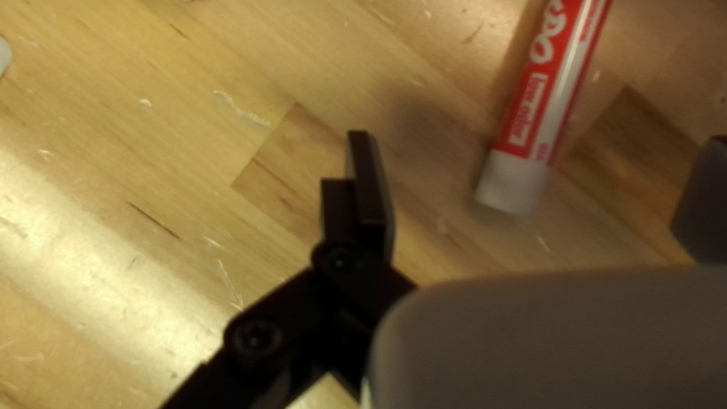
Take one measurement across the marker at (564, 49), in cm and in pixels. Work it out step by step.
True size ~ 1.7 cm
Edge pixels: (534, 38), (590, 59)
Apparent size = sqrt((590 - 534)**2 + (59 - 38)**2) = 60 px
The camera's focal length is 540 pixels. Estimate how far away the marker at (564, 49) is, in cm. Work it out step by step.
Depth = focal length * true size / apparent size = 540 * 1.7 / 60 = 15.3 cm
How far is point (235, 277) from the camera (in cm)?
17.9
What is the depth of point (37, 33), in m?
0.17
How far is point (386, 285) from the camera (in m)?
0.10
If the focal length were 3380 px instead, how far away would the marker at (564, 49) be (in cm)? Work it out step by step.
Depth = focal length * true size / apparent size = 3380 * 1.7 / 60 = 95.8 cm
